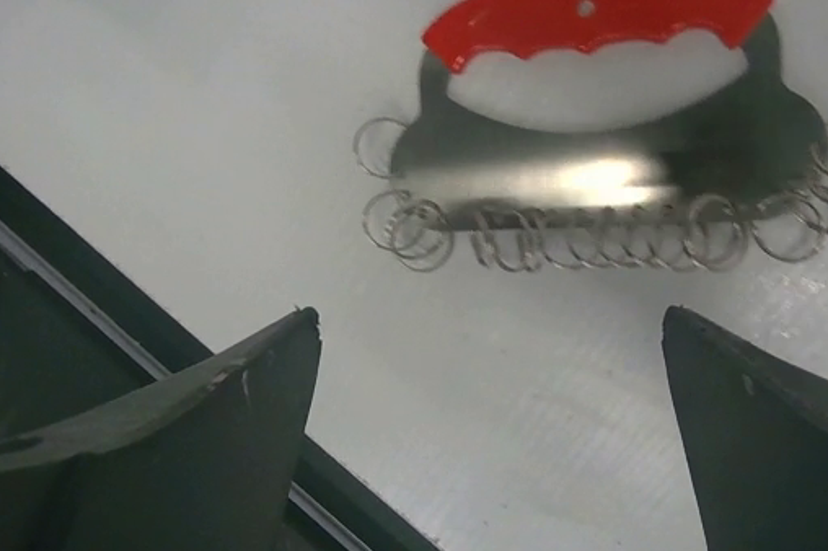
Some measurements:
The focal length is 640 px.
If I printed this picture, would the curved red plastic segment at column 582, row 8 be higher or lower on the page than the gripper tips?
In the picture, the curved red plastic segment at column 582, row 8 appears higher than the gripper tips.
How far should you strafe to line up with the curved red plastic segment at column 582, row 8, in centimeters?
It comes to 3.1cm right.
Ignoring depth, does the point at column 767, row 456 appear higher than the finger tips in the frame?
No.
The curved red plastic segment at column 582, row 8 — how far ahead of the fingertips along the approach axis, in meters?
0.120m from the fingertips.
